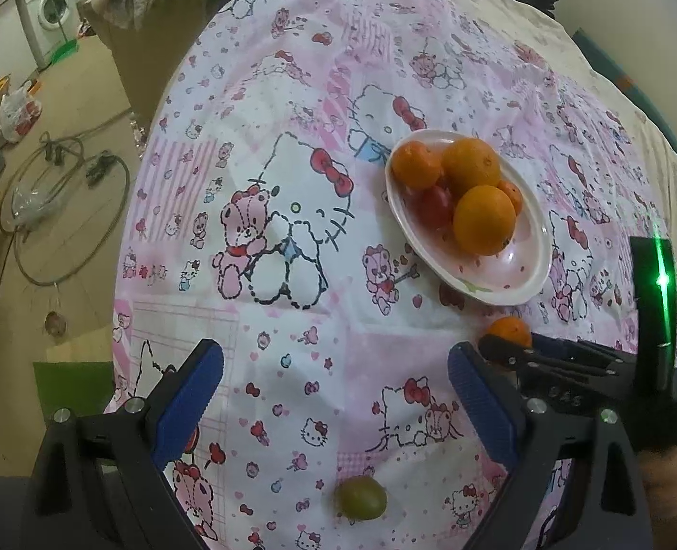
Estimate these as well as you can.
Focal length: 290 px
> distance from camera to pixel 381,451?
0.17 metres
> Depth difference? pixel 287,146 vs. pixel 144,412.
0.15 metres
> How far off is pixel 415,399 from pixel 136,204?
0.28 metres
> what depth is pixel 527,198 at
0.28 metres
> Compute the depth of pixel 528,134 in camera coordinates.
0.35 metres
